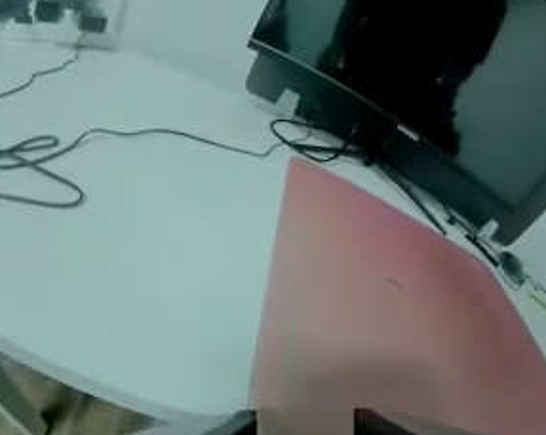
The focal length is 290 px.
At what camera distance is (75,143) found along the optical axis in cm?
24.0

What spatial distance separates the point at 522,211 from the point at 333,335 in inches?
29.82

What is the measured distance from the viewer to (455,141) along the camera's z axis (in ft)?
1.526

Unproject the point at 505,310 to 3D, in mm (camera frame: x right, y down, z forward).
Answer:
(366, 137, 348)

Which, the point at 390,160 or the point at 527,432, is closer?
the point at 527,432

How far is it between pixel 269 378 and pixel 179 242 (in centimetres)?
11.0

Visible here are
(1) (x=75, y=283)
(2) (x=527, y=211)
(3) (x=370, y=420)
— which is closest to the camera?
(3) (x=370, y=420)

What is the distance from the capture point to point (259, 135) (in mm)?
449

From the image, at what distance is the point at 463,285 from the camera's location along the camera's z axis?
342mm

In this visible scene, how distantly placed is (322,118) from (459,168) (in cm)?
29.2

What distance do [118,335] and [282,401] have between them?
0.089 metres

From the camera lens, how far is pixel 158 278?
0.166 metres

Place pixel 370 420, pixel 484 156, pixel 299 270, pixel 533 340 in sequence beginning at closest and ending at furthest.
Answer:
pixel 370 420 < pixel 299 270 < pixel 533 340 < pixel 484 156

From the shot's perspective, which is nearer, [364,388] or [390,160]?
[364,388]

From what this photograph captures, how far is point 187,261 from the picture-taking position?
186mm

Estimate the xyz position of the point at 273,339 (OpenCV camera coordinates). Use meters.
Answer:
(-0.001, 0.071, 0.159)

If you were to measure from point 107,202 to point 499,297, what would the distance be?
1.785 feet

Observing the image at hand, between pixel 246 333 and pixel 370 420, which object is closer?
pixel 370 420

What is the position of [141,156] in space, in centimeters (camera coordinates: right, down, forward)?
(-12.2, -5.8, 26.6)

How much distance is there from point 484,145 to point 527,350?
37.4 cm

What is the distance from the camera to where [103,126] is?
0.930 ft

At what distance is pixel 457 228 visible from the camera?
0.587m

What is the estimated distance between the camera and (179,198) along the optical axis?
0.237 m
